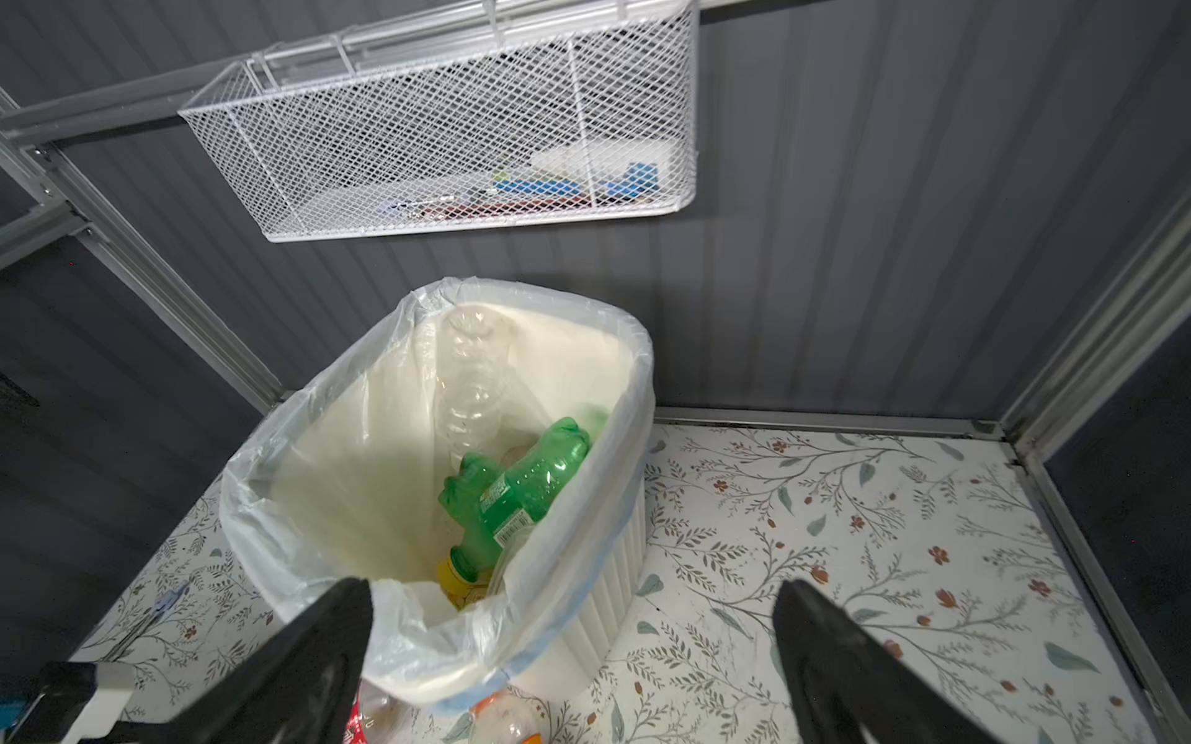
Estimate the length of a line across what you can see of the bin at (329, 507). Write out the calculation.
Actual size ≈ 29.2 cm
Edge pixels: (421, 703), (448, 278)
Apparent size = sqrt((448 - 421)^2 + (703 - 278)^2) = 426 px
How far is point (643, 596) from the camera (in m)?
0.45
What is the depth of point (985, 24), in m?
0.28
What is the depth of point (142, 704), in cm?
47.6
